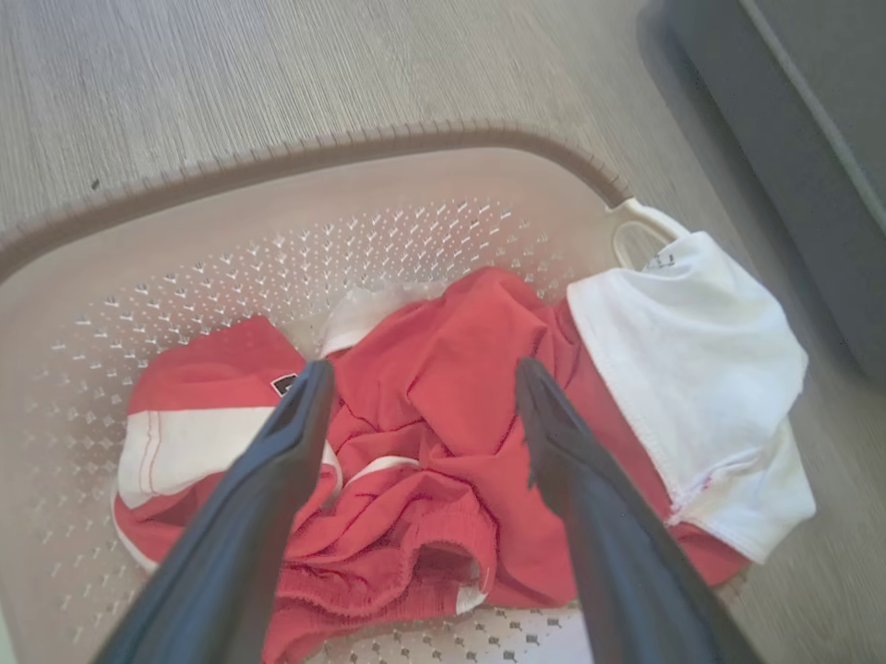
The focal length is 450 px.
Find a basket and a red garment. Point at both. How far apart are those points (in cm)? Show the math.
Basket: at (242, 238), depth ≈ 20.1 cm
Red garment: at (435, 533), depth ≈ 20.1 cm
Offset across the image ≈ 15.8 cm
Depth offset = 20.1 - 20.1 = 0.0 cm
Total distance = √(offset across the image² + depth offset²) = √(15.8² + 0.0²) = 15.8 cm
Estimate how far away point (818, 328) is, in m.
0.452
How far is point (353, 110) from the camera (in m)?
0.377
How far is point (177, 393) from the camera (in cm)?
21.3
